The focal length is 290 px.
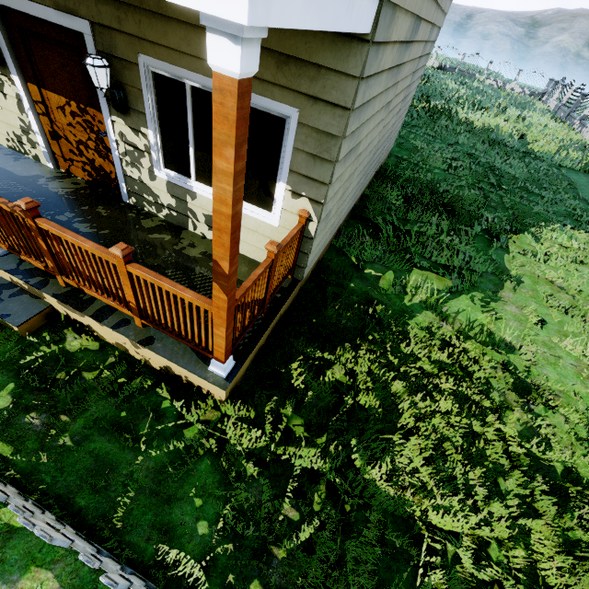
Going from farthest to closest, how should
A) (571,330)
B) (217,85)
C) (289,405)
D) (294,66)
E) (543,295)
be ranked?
(543,295), (571,330), (289,405), (294,66), (217,85)

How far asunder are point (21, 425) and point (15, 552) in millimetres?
1016

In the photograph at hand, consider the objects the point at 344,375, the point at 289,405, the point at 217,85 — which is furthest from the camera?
the point at 344,375

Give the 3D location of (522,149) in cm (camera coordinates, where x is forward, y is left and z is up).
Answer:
(1437, -1111, 707)

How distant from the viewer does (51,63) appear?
3.93 m

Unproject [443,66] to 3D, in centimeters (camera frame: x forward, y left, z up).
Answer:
(3412, -1722, 2639)

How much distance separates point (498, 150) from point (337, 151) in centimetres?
1429

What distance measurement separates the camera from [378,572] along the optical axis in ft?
8.34

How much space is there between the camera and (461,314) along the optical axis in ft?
16.9

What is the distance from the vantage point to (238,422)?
2955mm

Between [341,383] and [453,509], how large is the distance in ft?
5.36

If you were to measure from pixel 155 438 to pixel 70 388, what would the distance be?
3.54ft

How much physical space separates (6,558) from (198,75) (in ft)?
14.9

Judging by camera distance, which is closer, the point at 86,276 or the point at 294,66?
the point at 294,66

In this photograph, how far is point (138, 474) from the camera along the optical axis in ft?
8.66

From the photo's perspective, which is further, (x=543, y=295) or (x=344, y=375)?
(x=543, y=295)

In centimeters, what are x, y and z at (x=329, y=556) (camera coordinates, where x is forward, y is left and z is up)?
(254, -31, -226)

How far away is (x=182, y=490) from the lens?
8.77 ft

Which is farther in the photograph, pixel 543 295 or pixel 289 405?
pixel 543 295

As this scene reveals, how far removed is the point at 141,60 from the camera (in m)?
3.31

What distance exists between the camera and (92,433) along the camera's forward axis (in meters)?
2.85

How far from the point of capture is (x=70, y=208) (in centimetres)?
446

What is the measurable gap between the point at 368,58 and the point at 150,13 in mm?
2297
